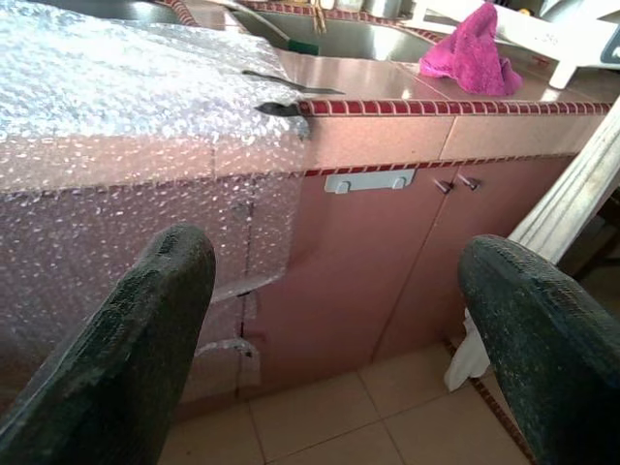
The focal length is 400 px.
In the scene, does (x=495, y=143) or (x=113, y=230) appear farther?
(x=495, y=143)

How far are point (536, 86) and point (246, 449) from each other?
2.901 ft

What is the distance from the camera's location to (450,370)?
97.2cm

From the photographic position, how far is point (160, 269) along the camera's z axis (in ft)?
0.249

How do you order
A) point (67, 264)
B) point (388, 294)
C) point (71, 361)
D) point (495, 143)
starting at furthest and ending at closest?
1. point (388, 294)
2. point (495, 143)
3. point (67, 264)
4. point (71, 361)

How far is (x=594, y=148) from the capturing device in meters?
0.615

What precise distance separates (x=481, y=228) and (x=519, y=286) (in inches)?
29.81

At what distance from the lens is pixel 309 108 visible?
39.9 cm

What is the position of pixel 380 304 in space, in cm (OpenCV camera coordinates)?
(14.3, 15.5, 82.5)

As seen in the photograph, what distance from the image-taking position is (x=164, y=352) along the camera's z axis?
0.070 m

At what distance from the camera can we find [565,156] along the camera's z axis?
0.702m

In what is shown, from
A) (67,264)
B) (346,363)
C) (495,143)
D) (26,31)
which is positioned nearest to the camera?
(26,31)

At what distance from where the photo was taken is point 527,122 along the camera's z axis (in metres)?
0.540

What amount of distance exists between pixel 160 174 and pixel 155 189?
0.77 inches

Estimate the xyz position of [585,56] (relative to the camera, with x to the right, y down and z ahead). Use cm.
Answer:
(40.2, -25.8, 56.9)

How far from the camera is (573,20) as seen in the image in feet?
1.841

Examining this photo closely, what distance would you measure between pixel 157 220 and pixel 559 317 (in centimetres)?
38.6

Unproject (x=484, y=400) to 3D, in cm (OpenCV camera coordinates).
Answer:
(43.6, 42.7, 97.6)

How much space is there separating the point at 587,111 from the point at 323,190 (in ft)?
1.370

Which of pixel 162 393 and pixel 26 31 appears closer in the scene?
pixel 162 393

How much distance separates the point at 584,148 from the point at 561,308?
2.298 ft

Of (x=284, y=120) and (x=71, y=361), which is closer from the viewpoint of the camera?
(x=71, y=361)

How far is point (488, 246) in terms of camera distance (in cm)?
9.0
